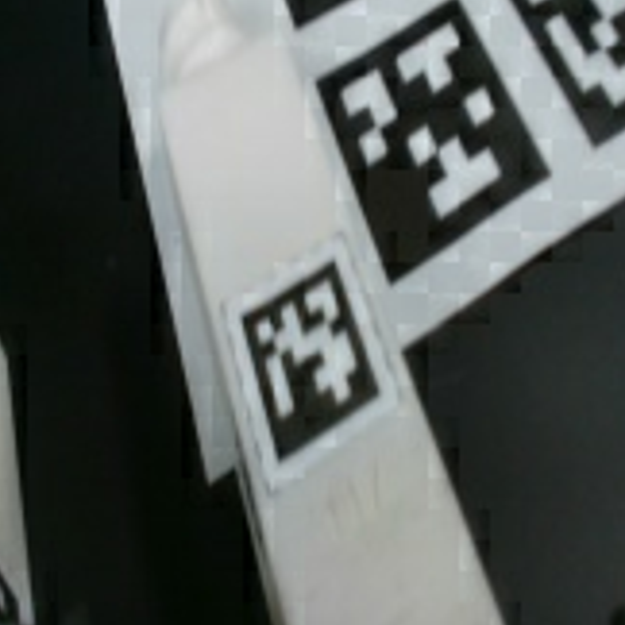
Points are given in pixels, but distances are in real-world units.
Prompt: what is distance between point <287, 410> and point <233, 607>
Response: Around 3.3 cm.

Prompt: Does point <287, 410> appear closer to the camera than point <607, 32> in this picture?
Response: yes

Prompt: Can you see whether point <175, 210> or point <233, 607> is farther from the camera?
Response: Point <175, 210> is more distant.

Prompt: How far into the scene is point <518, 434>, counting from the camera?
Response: It's 13.7 cm away.

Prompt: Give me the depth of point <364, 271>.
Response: Close to 11.7 cm.

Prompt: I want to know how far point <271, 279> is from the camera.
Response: About 11.7 cm.

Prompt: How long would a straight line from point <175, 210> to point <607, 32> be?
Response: It comes to 12.9 cm.

